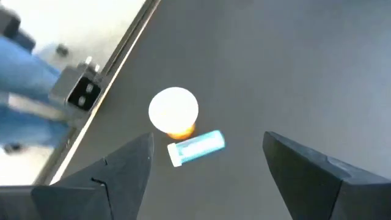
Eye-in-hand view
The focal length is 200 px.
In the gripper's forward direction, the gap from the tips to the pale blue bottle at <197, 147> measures 10.7 cm.
